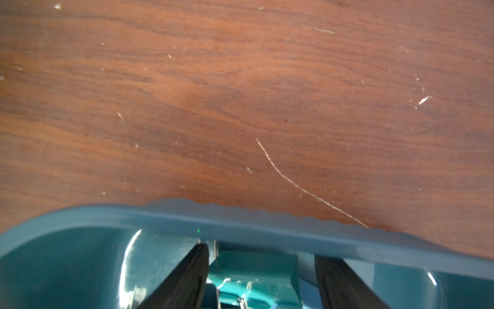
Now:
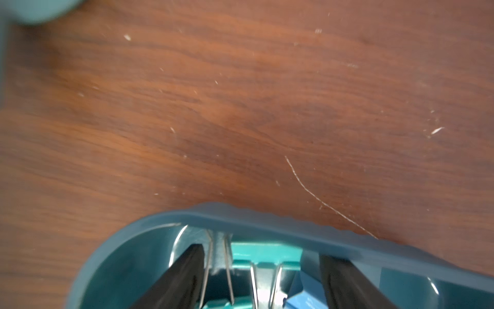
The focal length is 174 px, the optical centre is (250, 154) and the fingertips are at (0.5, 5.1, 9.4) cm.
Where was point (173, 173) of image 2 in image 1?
[123, 167]
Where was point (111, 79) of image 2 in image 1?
[39, 57]
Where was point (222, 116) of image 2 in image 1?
[179, 96]
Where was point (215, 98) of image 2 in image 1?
[170, 75]
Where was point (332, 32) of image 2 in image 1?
out of view
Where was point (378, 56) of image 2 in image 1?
[355, 19]
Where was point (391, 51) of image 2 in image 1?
[369, 13]
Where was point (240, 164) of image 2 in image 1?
[204, 151]
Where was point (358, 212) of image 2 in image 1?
[343, 197]
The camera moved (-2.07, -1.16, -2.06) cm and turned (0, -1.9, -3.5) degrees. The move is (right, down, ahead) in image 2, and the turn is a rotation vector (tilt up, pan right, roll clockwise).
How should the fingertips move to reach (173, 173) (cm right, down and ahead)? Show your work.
In image 1: (123, 167)
Lens distortion: small
Without the rotation = (123, 167) rotated by (0, 1.9, 3.5) degrees = (131, 159)
Disparity in x = 131 - 173 = -42 px
Pixels from centre = 131 - 250 = -119 px
Depth = (focal length * move right - pixels from centre * move ahead) / disparity = (174 * (-2.07) - (-119) * (-2.06)) / (-42) = (-360.18 - 245.14) / (-42) = -605.32 / (-42) = 14.4 cm
Right of the camera ≈ -6.4 cm
Down from the camera ≈ 1.4 cm
Offset = (right, down, depth) - fingertips = (-6.4, 1.4, 14.4) - (0.5, 5.1, 9.4) = (-6.9, -3.7, 5.0) cm
If I closed now, would that point be between the fingertips? no
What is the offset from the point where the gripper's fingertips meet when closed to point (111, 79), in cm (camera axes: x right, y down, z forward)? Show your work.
In image 1: (39, 57)
Lens distortion: small
Without the rotation = (39, 57) rotated by (0, 1.9, 3.5) degrees = (59, 49)
Disparity in x = 59 - 111 = -52 px
Pixels from centre = 59 - 250 = -191 px
Depth = (focal length * move right - pixels from centre * move ahead) / disparity = (174 * (-2.07) - (-191) * (-2.06)) / (-52) = (-360.18 - 393.46) / (-52) = -753.64 / (-52) = 14.5 cm
Right of the camera ≈ -11.6 cm
Down from the camera ≈ -5.9 cm
Offset = (right, down, depth) - fingertips = (-11.6, -5.9, 14.5) - (0.5, 5.1, 9.4) = (-12.1, -11.0, 5.1) cm
If I closed now, would that point be between the fingertips? no
